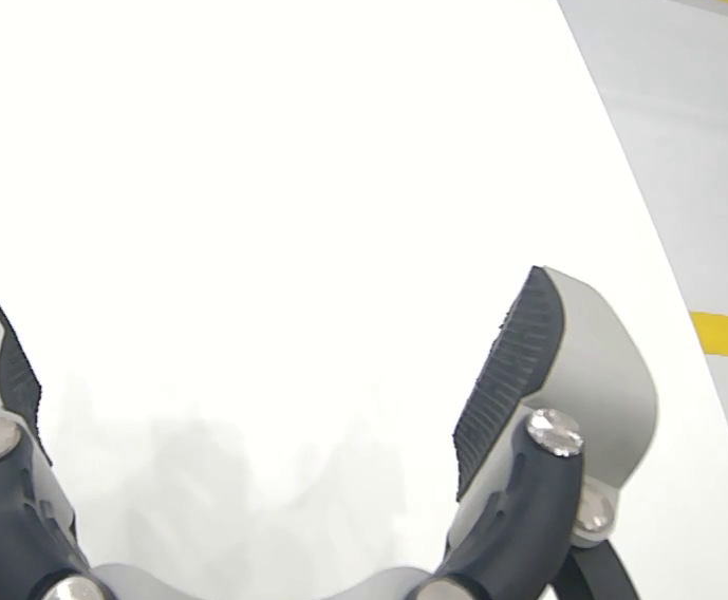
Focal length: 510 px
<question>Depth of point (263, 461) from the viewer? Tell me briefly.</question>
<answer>About 19.1 centimetres.</answer>
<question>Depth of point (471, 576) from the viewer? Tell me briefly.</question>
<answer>About 7.0 centimetres.</answer>
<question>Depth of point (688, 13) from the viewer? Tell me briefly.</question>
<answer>About 200.3 centimetres.</answer>
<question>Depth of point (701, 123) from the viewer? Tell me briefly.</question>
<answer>About 162.2 centimetres.</answer>
